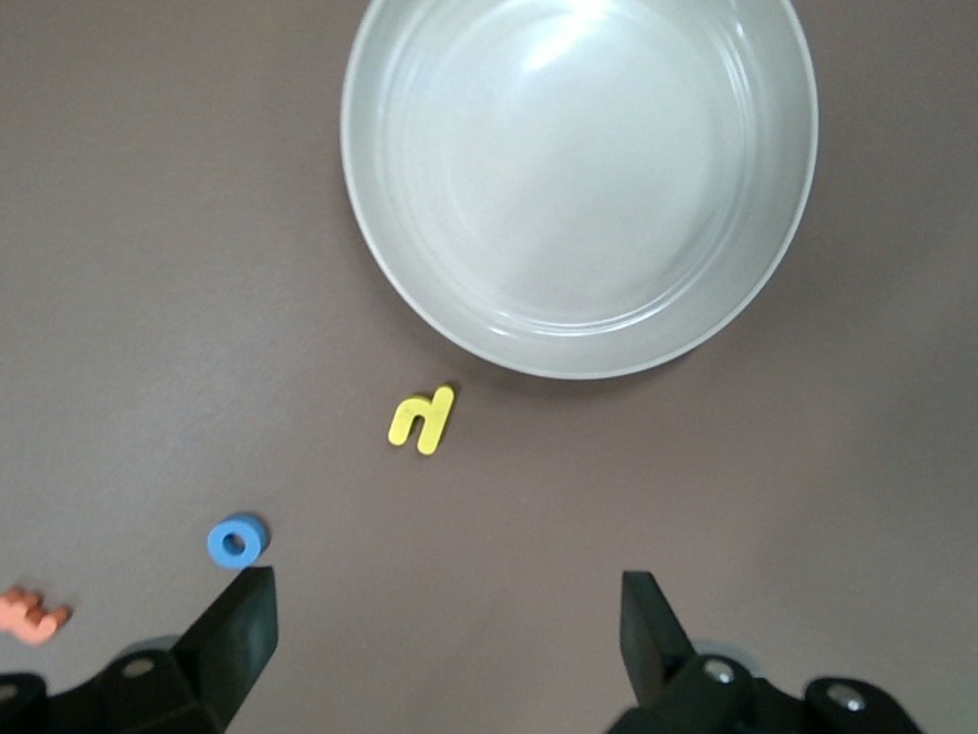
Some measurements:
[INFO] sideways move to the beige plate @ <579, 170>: Right 51 mm.
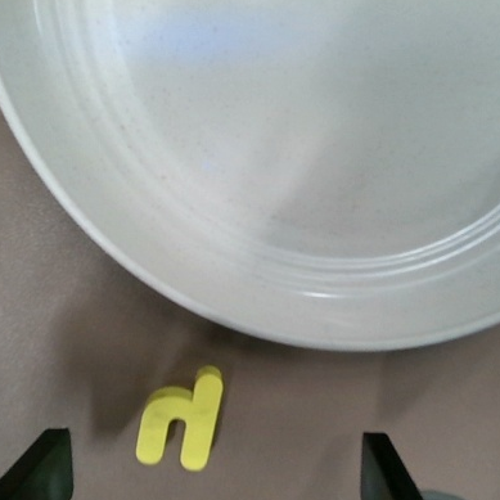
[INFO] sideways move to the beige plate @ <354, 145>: Right 41 mm.
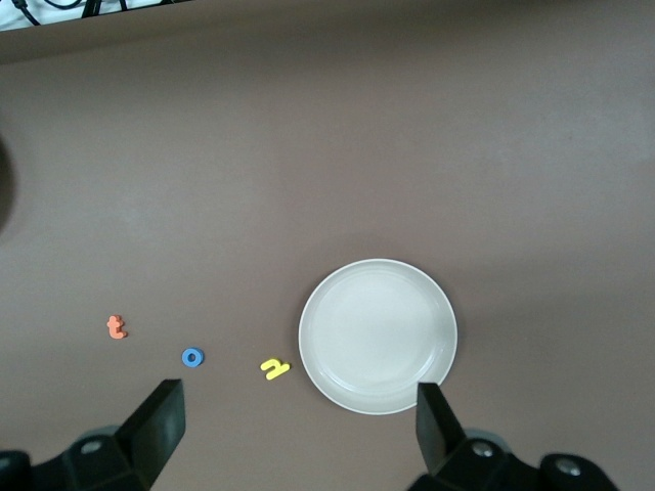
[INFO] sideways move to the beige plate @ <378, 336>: Right 76 mm.
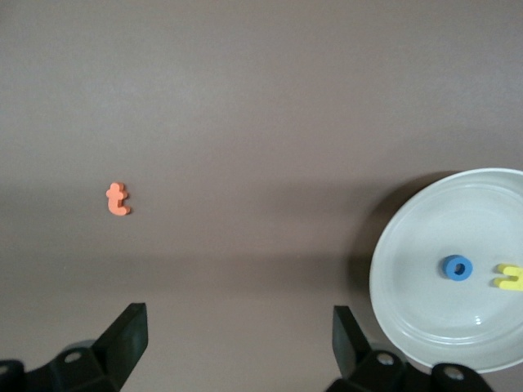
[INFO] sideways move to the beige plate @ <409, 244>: Right 150 mm.
